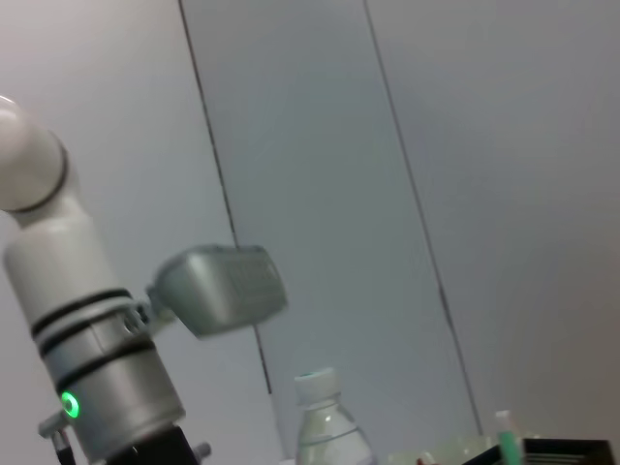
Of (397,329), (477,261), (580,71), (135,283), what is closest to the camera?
(580,71)

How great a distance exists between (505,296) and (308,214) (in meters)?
0.337

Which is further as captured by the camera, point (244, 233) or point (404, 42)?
point (244, 233)

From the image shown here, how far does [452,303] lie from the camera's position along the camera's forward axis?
683mm

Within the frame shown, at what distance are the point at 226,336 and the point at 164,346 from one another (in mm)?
106

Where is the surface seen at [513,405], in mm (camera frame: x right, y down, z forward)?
(211, 184, 634)

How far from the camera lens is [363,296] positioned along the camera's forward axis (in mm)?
796

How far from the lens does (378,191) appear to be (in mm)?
757

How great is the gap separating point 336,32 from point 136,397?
600 mm

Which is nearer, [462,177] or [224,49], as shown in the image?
[462,177]

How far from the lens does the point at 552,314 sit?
0.591 metres

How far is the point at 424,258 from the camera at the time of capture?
709 mm

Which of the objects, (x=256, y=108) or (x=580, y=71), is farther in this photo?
(x=256, y=108)

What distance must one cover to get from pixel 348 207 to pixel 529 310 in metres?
0.286

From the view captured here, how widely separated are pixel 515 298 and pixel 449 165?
165 millimetres

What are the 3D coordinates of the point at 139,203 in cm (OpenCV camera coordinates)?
(-28.4, -4.8, 94.7)

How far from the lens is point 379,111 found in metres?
0.743

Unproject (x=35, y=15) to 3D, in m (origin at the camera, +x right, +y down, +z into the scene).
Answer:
(-0.441, -0.342, 0.928)

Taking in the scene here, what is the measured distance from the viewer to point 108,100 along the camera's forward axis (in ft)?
3.149

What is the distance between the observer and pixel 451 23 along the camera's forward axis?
0.652 metres

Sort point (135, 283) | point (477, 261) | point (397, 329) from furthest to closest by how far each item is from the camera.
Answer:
1. point (135, 283)
2. point (397, 329)
3. point (477, 261)

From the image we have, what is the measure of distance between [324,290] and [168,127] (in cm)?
40.4

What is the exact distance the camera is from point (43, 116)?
2.940ft
